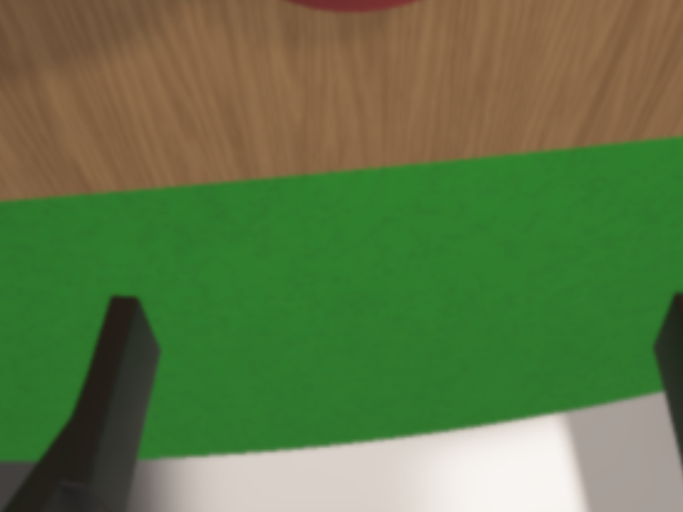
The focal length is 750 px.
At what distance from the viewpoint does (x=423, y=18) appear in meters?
0.315

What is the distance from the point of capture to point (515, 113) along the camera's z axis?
38.3 cm

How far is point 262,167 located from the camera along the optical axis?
15.98 inches

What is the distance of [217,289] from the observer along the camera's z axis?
8.010 ft

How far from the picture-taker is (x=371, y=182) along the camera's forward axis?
6.410 feet

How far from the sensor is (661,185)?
2141 millimetres
